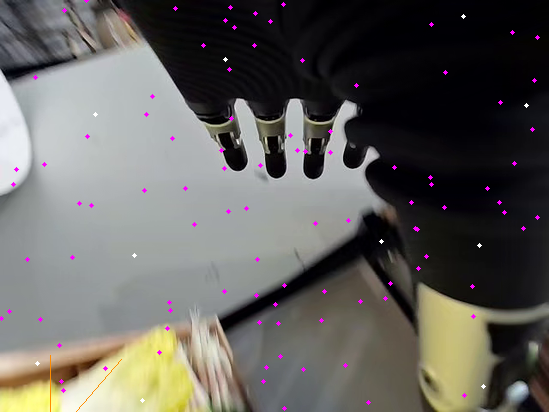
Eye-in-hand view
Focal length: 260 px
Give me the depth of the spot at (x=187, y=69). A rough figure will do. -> 3 inches
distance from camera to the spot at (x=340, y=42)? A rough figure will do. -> 2 inches
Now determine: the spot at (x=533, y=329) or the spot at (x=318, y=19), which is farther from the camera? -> the spot at (x=533, y=329)
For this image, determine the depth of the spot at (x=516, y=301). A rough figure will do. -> 3 inches
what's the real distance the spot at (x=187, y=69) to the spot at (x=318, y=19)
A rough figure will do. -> 2 inches
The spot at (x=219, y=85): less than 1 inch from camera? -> no
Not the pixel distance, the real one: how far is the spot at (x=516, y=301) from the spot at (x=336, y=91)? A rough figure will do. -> 3 inches
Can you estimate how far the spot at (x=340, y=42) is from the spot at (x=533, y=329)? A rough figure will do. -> 4 inches
